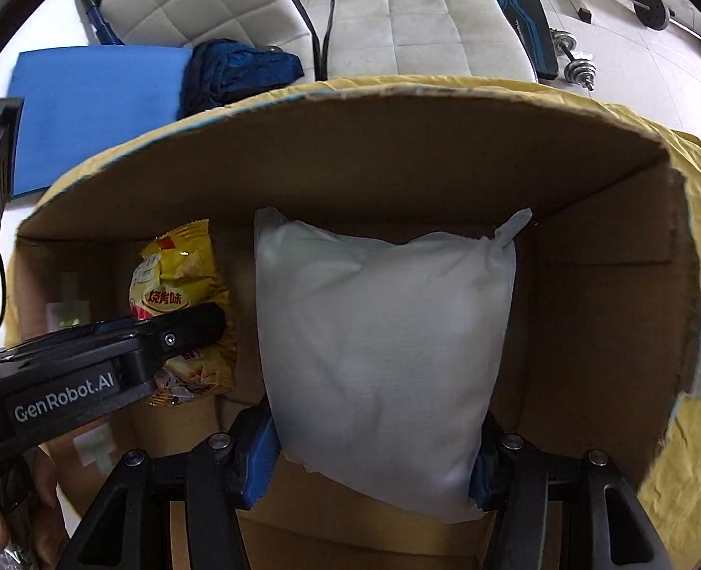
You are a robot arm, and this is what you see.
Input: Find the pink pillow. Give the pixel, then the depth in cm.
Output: I don't see any pink pillow in this image.
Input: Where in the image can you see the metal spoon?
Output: I can't spot any metal spoon.
Input: Where in the image can you see the white pillow?
Output: (385, 357)
Input: Is the camera closer to the surface at (415, 434) than to the surface at (163, 297)? True or false?
Output: true
Input: Taking depth into account, what's the distance between the box at (591, 283) and the surface at (440, 476)? Use a full sentence.
Output: The surface at (440, 476) lies at a distance from the box at (591, 283) of about 8.5 centimeters.
